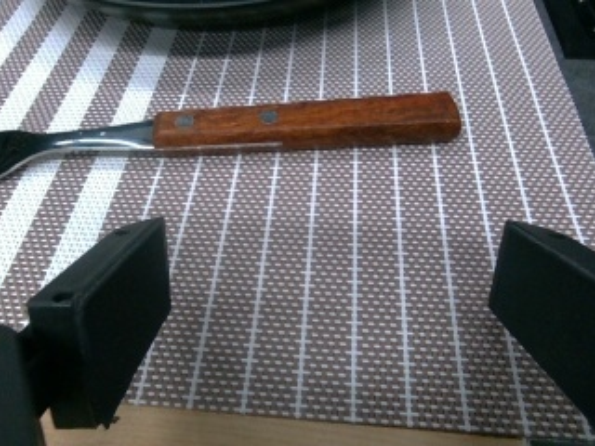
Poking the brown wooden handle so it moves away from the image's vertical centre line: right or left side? left
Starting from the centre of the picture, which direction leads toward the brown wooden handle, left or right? right
